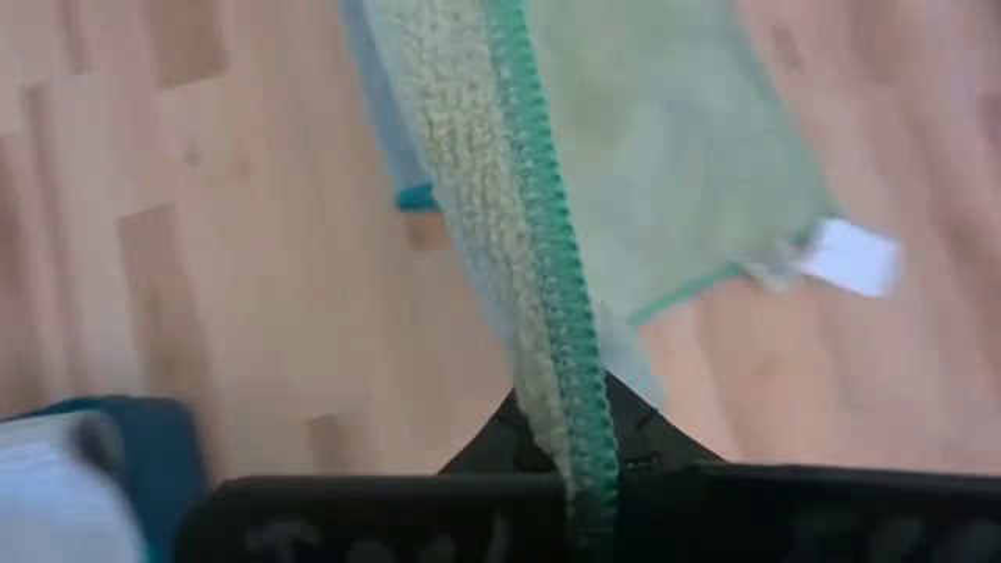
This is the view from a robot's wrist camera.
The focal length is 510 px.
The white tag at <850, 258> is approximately 51 mm in width.
